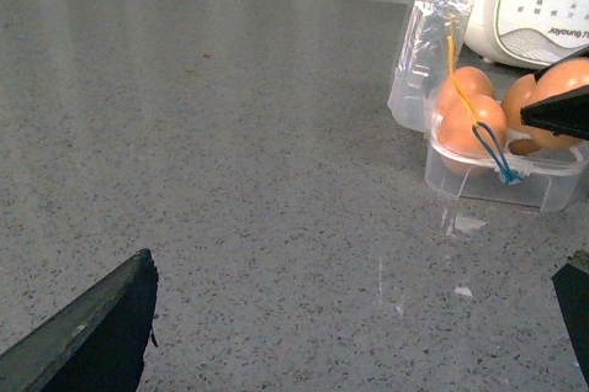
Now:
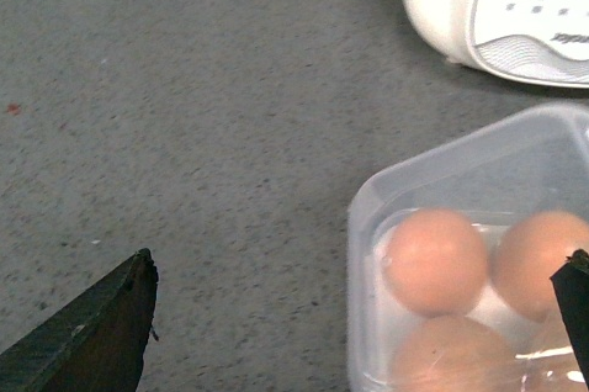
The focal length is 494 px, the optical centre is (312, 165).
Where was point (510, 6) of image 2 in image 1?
[520, 9]
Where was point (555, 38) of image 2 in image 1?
[550, 31]
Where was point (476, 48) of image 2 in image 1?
[500, 38]
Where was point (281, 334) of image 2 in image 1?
[373, 148]
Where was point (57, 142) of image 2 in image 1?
[233, 73]
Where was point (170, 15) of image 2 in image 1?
[297, 30]
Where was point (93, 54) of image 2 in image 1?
[249, 42]
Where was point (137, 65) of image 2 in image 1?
[278, 49]
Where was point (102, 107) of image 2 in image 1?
[259, 63]
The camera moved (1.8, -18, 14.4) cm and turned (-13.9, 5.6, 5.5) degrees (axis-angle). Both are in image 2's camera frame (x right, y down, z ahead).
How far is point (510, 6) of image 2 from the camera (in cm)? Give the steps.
Same point in image 1: (520, 9)
Lens distortion: small
Corrected for the turn = (520, 9) rotated by (13.9, -5.6, -5.5) degrees = (463, -147)
Disparity in y = -147 - 6 = -153 px
Pixels from centre = -147 - 165 = -312 px
Depth = (focal length * move down - pixels from centre * move ahead) / disparity = (494 * (-18) - (-312) * 14.4) / (-153) = (-8892 - (-4492.8)) / (-153) = -4399.2 / (-153) = 28.8 cm
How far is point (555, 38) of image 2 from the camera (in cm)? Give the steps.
Same point in image 1: (550, 31)
Lens distortion: small
Corrected for the turn = (550, 31) rotated by (13.9, -5.6, -5.5) degrees = (494, -123)
Disparity in y = -123 - 38 = -161 px
Pixels from centre = -123 - 165 = -288 px
Depth = (focal length * move down - pixels from centre * move ahead) / disparity = (494 * (-18) - (-288) * 14.4) / (-161) = (-8892 - (-4147.2)) / (-161) = -4744.8 / (-161) = 29.5 cm
